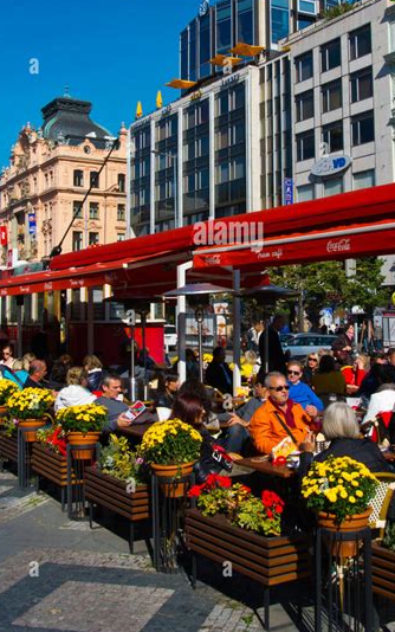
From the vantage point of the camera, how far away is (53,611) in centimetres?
572

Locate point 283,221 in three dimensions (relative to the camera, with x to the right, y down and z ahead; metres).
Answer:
(1.05, -1.15, 9.58)

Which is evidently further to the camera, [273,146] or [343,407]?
[273,146]

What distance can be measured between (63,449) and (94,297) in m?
10.1

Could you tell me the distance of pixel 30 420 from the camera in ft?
31.8

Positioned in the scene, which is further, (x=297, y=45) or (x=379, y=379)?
(x=297, y=45)

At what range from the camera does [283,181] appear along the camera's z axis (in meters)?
54.0

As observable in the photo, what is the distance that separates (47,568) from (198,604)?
5.02 ft

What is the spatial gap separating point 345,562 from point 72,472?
4097mm

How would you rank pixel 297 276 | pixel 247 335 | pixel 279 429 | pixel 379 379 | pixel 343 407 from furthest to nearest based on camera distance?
pixel 297 276, pixel 247 335, pixel 379 379, pixel 279 429, pixel 343 407

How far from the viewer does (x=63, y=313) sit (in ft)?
61.6

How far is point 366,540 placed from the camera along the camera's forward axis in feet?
15.3

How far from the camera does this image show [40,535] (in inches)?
304

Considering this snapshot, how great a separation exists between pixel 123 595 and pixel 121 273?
709cm

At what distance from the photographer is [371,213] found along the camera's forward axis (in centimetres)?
820

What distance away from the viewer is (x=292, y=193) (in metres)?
53.3

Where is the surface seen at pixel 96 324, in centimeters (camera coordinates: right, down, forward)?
(-236, 20, 1872)

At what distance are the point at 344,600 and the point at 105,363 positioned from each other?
13.7 metres

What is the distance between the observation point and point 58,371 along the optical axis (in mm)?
13485

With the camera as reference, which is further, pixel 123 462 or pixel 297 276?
pixel 297 276

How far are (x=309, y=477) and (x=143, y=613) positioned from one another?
1.68 meters

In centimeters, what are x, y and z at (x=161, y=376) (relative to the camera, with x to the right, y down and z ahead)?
(-51, 86, 1130)

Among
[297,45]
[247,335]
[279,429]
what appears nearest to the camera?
[279,429]
